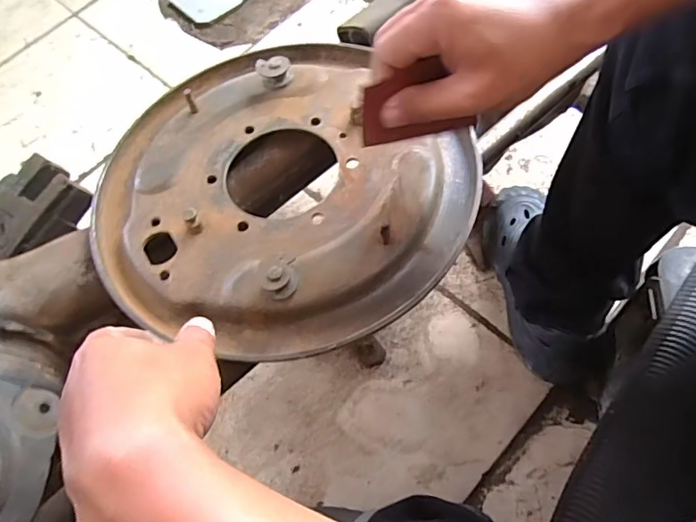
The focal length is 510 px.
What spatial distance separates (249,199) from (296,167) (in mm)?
54

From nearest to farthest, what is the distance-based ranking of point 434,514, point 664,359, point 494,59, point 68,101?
1. point 494,59
2. point 664,359
3. point 434,514
4. point 68,101

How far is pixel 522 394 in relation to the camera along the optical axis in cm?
65.0

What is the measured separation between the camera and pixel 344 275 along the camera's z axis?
1.174ft

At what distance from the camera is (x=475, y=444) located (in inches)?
25.07

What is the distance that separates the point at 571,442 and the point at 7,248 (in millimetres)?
701

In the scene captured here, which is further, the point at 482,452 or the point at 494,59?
the point at 482,452

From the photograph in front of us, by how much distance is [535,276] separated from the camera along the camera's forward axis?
58.1 cm

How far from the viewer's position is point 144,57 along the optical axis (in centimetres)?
98.9

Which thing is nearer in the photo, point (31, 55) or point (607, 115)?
point (607, 115)

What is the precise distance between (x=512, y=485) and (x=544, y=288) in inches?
9.52

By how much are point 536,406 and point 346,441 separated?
0.241 metres

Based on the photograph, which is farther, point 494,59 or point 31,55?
point 31,55

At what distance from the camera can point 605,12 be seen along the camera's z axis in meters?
0.273

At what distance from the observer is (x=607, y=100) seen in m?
0.393

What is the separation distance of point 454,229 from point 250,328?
0.536ft

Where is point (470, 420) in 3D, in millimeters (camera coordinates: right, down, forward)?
(154, 202, 648)

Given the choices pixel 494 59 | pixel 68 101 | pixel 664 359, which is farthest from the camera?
pixel 68 101

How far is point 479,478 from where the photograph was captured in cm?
61.9

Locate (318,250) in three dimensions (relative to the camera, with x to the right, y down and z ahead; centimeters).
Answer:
(-2.1, -0.7, 36.8)

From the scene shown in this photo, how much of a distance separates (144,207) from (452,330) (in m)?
0.445

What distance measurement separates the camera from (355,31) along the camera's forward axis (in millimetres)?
487

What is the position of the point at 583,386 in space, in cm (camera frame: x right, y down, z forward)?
(29.3, 15.6, 63.6)
